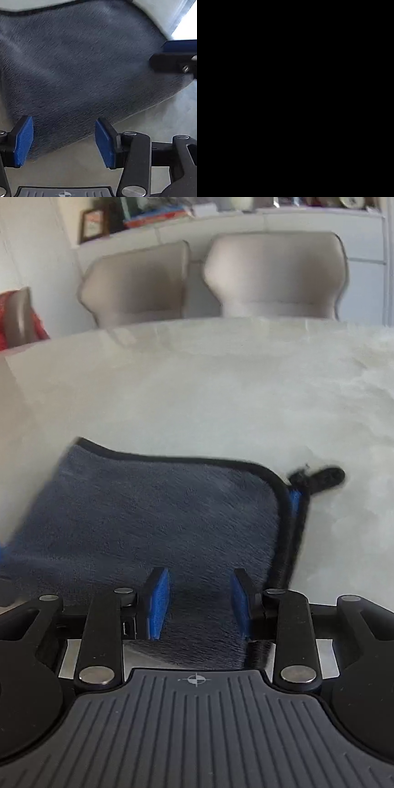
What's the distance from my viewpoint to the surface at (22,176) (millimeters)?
Around 176 millimeters.
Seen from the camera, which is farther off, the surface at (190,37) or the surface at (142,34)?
The surface at (190,37) lies farther out.
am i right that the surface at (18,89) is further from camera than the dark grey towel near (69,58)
No
